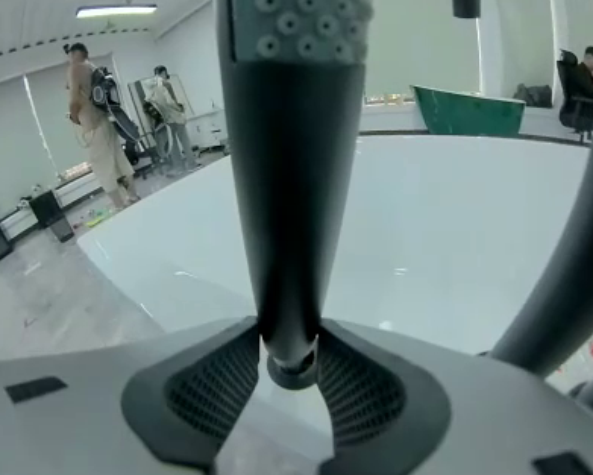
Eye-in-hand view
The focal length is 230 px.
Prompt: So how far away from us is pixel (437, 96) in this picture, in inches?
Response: Maybe 74.7 inches.

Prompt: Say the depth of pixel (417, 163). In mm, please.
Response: Maybe 656 millimetres.

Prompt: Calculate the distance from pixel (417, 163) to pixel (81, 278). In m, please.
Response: roughly 2.234 metres

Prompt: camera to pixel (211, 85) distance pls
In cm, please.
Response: Close to 360.9 centimetres.

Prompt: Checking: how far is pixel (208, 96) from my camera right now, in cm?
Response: 376.5 centimetres from the camera.

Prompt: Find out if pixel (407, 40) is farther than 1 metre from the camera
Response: Yep.

